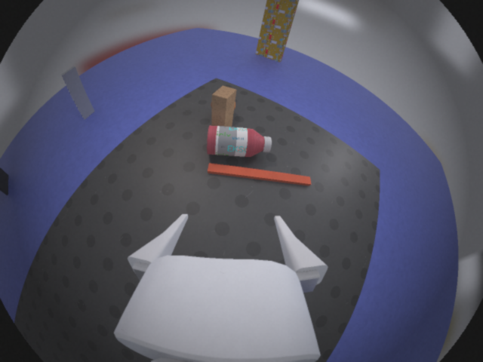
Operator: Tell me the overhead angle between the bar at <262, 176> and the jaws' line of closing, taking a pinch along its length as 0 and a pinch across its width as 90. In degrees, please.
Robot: approximately 3 degrees
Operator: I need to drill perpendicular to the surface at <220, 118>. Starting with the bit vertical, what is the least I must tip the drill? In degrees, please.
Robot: approximately 90 degrees
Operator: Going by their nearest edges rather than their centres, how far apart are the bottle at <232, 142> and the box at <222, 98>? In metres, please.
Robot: approximately 0.006 m
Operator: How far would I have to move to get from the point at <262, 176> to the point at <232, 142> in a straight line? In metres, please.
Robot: approximately 0.080 m
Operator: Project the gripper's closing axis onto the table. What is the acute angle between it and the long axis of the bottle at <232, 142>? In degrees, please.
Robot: approximately 1 degree
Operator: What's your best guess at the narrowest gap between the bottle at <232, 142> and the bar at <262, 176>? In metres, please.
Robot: approximately 0.017 m
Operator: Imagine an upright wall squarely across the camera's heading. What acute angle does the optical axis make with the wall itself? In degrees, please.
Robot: approximately 30 degrees
